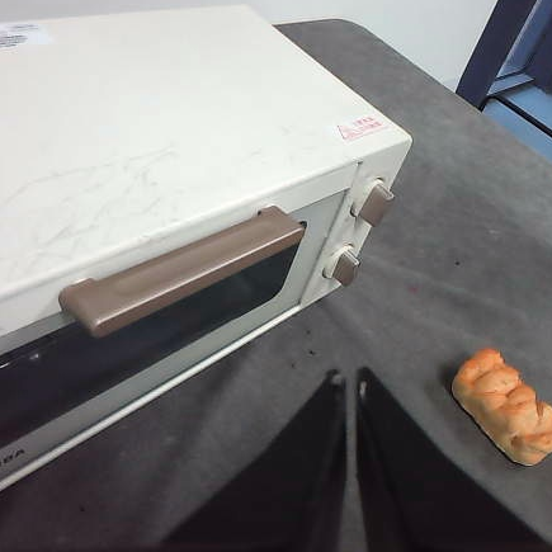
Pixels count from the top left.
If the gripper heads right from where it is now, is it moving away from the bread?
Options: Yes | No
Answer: No
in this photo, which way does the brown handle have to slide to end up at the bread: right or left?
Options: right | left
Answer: right
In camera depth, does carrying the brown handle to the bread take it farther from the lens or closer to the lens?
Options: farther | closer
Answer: farther
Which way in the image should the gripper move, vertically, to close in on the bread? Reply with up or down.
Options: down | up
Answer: down
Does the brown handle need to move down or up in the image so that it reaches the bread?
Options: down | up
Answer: down
